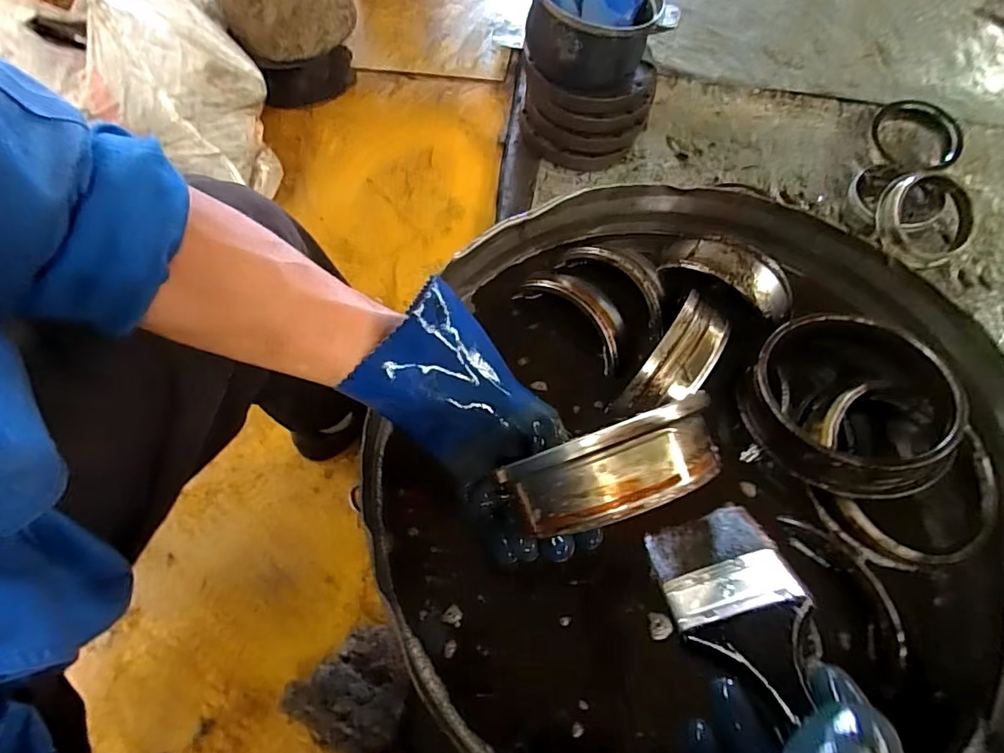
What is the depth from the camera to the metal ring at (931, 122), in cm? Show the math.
Edges: (870, 134), (963, 134)
True span across the line of sight ≈ 19.9 cm
Apparent span = 963 - 870 = 93 px
Focal length ≈ 520 px
Distance from the camera = focal length * true span / apparent span = 520 * 19.9 / 93 = 111.3 cm
